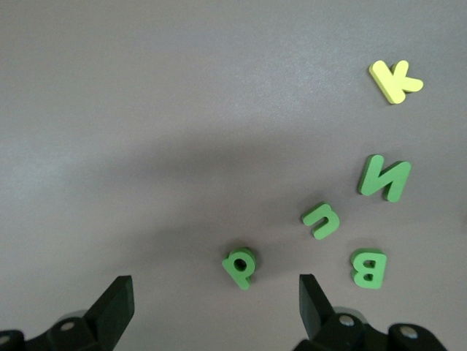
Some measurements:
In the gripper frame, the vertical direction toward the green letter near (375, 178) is up.
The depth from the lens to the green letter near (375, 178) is 20.9 cm.
